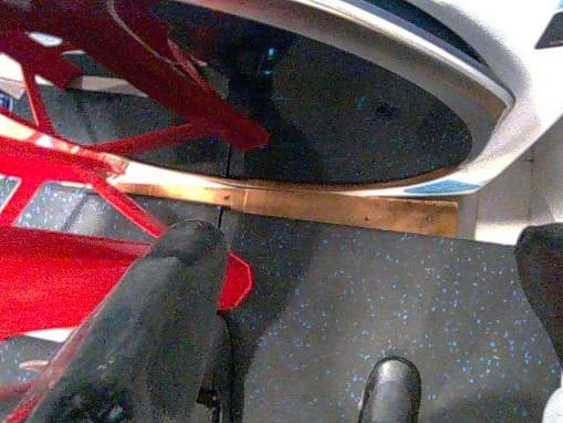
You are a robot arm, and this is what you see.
Tell me the distance from the viewpoint to the dark speckled floor at pixel (389, 293). Roughly is fine.
60 centimeters
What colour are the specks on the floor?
The specks on the floor are blue.
Is it the case that the point at (475, 388) is closer to the camera than the point at (111, 322)?
no
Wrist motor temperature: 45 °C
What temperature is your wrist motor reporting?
My wrist motor is reporting 45 °C.
Report the depth value at the point at (407, 310). Roughly is fine.
59 centimeters
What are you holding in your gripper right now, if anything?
Nothing that I can see.
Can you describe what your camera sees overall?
I see a dark floor scattered with small light flecks, with black finger-like parts in the foreground. A red frame-like structure comes in from the left, and a white object with a glossy dark curved panel fills much of the top. A strip of wood-coloured material runs along the floor beneath the panel.
